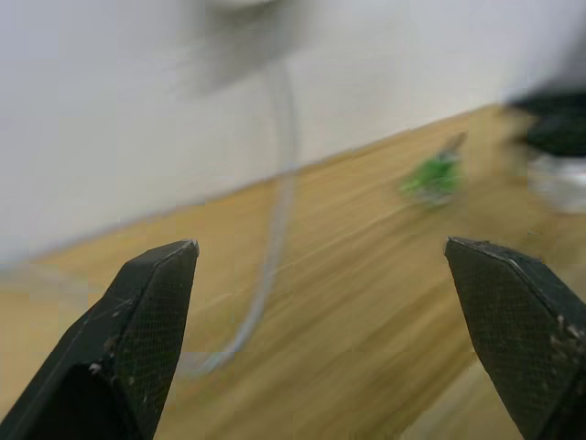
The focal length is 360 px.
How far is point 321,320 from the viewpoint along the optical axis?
26.2cm

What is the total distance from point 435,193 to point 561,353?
0.344 meters

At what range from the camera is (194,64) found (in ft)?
0.853

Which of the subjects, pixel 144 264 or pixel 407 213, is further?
pixel 407 213

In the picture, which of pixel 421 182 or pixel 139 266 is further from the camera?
pixel 421 182

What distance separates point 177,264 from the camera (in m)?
0.085

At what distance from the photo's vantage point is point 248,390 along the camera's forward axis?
223 mm

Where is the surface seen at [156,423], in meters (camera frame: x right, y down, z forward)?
(-0.026, 0.040, 0.071)

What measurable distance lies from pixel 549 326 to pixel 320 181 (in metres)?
0.322

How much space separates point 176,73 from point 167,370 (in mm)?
231

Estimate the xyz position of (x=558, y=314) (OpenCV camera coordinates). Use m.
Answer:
(0.047, 0.017, 0.062)

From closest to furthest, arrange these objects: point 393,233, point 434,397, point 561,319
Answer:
point 561,319 → point 434,397 → point 393,233

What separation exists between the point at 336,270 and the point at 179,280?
0.220m

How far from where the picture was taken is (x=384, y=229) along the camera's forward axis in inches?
13.16

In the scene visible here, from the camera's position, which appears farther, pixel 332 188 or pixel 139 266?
pixel 332 188

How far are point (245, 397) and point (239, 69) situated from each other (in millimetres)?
235

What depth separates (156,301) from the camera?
72 mm

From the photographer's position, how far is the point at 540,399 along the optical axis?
6.5 centimetres

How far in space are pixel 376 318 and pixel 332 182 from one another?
15.8 cm

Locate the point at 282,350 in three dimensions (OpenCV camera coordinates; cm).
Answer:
(-0.5, 8.9, 24.3)

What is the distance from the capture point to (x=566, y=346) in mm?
59

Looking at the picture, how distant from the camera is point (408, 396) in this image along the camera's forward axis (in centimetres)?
22.9

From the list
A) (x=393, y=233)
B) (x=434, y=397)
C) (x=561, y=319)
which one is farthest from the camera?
(x=393, y=233)
